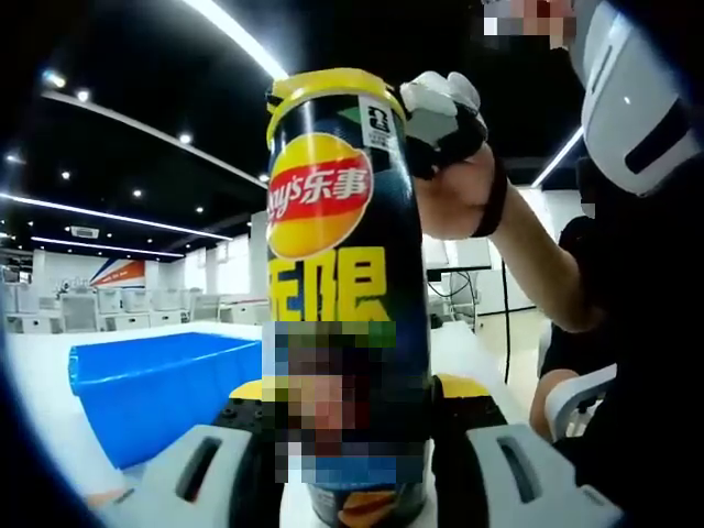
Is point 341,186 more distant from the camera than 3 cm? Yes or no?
Yes.
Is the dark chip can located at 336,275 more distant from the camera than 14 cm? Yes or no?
No.
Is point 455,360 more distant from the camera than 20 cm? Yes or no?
Yes.
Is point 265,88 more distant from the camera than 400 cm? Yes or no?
No.
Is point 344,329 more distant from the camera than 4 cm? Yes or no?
Yes.
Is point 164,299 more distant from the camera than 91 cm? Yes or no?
Yes.
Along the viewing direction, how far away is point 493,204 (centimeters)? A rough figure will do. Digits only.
18
